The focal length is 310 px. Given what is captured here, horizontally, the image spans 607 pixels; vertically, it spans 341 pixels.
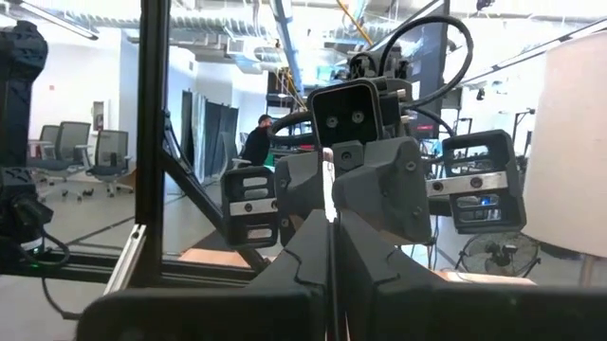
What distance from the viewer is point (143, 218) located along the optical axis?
49.8cm

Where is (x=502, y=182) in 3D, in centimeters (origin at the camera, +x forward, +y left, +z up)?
(16.7, -11.0, -0.5)

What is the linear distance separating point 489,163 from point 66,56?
5.88m

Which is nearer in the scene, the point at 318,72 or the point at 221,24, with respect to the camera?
the point at 221,24

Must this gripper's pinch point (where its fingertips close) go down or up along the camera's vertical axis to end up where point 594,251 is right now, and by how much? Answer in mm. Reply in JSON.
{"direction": "down", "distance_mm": 69}

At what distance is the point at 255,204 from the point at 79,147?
5.13 metres

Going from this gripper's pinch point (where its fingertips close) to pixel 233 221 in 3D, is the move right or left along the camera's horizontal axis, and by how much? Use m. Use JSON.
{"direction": "left", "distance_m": 0.057}

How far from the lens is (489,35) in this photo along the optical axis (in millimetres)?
3904

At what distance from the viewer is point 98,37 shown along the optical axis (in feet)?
14.87

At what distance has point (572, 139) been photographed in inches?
14.01

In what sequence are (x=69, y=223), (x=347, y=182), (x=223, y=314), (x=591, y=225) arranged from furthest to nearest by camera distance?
(x=69, y=223)
(x=591, y=225)
(x=347, y=182)
(x=223, y=314)

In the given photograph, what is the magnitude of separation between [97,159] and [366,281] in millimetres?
5271

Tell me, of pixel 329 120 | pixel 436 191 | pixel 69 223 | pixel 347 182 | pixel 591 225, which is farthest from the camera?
pixel 69 223

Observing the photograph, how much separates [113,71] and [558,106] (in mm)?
5575

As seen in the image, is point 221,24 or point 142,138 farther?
point 221,24

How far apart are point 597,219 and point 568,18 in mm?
4726

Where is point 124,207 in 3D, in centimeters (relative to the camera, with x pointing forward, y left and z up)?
(393.6, 226.2, -45.5)

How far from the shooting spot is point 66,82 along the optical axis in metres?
4.55

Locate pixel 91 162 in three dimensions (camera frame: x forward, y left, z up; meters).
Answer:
(4.433, 3.034, 0.147)

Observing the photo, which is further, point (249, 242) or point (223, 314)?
point (249, 242)

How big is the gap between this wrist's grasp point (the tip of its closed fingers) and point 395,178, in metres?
0.07

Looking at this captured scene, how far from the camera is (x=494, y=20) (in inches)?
146.72

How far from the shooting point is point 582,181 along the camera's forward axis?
13.68 inches

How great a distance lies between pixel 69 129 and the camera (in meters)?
4.30

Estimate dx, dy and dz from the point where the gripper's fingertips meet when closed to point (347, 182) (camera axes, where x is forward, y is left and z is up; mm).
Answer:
(20, -9, 14)

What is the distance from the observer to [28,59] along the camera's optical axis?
50.1 cm

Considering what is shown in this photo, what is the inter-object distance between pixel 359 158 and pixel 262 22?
479.5 centimetres
